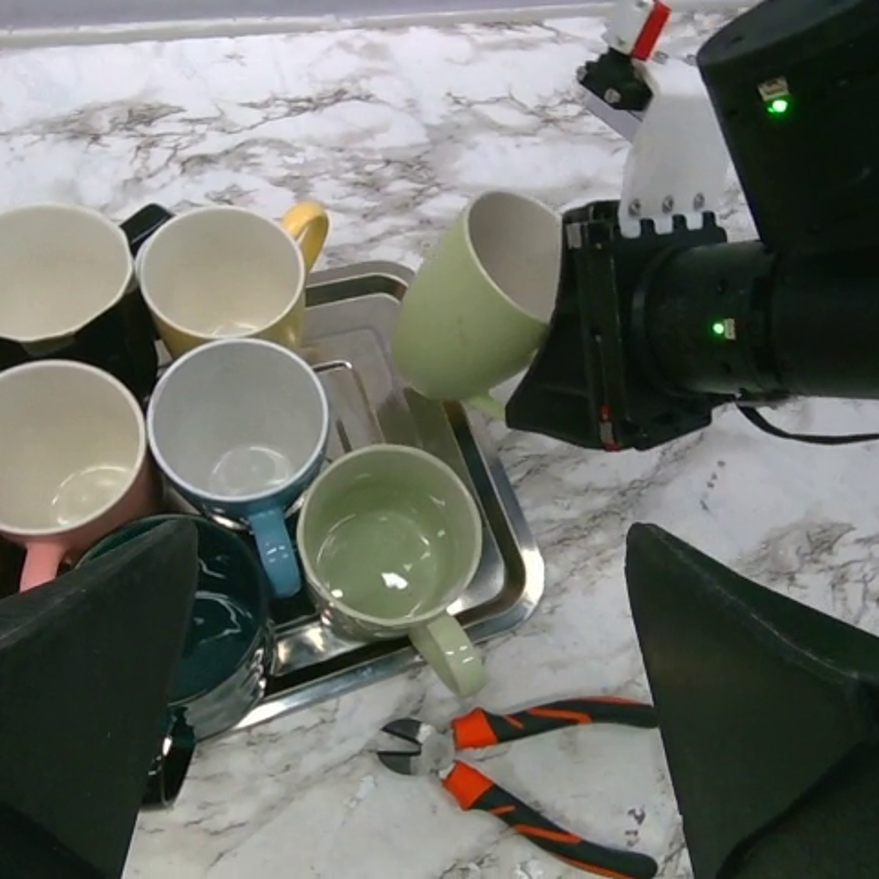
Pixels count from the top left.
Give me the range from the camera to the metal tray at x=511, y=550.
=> 0.432 m
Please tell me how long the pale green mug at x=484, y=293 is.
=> 0.115 m
